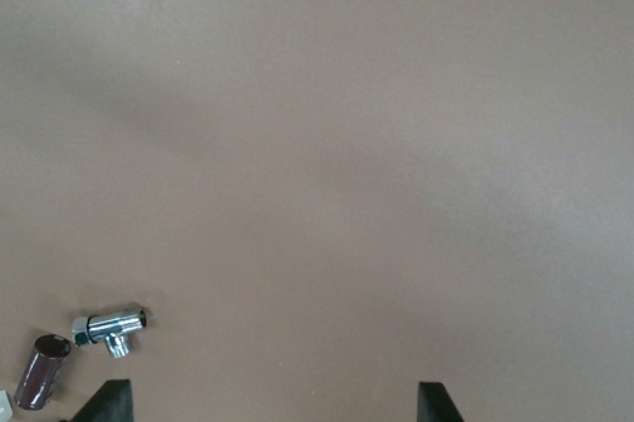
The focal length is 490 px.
narrower than 1 centimeter, the brown cylinder at x=42, y=372?
No
How long is the brown cylinder at x=42, y=372 from one end to the other in cm? Digits only.
6.8
Estimate how far from the lens the brown cylinder at x=42, y=372 is. [cm] Digits only.
41.2
